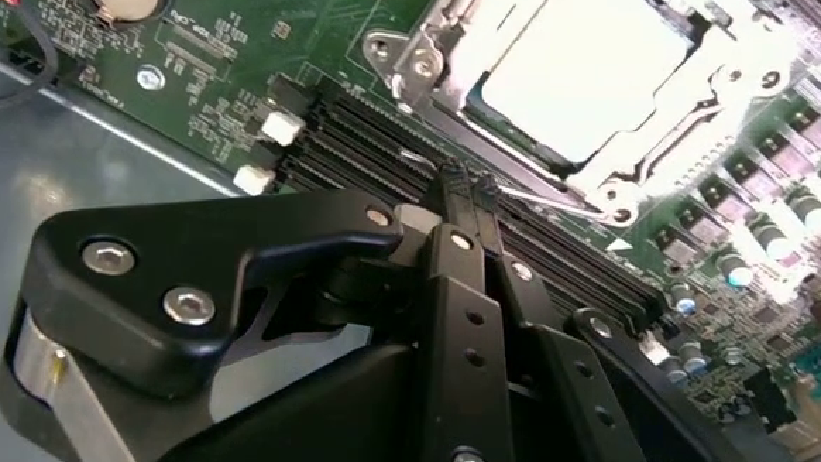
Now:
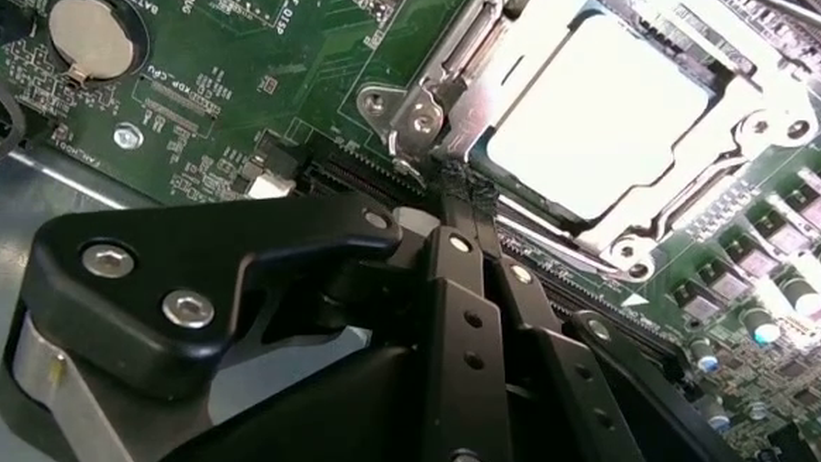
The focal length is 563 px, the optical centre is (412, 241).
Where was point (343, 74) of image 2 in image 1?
[351, 20]
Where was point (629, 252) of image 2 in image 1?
[614, 195]
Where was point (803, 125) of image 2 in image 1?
[775, 75]
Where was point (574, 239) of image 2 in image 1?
[562, 182]
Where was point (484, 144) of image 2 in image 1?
[479, 88]
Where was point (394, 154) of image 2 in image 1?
[397, 98]
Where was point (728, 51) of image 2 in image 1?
[706, 3]
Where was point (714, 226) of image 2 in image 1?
[693, 173]
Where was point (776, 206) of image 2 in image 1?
[751, 155]
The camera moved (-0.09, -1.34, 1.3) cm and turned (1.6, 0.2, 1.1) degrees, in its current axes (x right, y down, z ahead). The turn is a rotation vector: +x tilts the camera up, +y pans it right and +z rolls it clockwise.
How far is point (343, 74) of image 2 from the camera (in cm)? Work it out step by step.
Same point in image 1: (351, 20)
Lens distortion: small
With the camera's turn undone = (351, 20) rotated by (-1.6, -0.2, -1.1) degrees = (346, 39)
Parallax in y = 39 - 74 = -35 px
Pixels from centre = 39 - 241 = -202 px
Depth = (focal length * move down - pixels from centre * move ahead) / parallax = (563 * (-1.34) - (-202) * 1.3) / (-35) = (-754.42 - (-262.6)) / (-35) = -491.82 / (-35) = 14.1 cm
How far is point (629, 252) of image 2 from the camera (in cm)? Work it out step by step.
Same point in image 1: (614, 195)
Lens distortion: small
With the camera's turn undone = (614, 195) rotated by (-1.6, -0.2, -1.1) degrees = (611, 207)
Parallax in y = 207 - 252 = -45 px
Pixels from centre = 207 - 241 = -34 px
Depth = (focal length * move down - pixels from centre * move ahead) / parallax = (563 * (-1.34) - (-34) * 1.3) / (-45) = (-754.42 - (-44.2)) / (-45) = -710.22 / (-45) = 15.8 cm
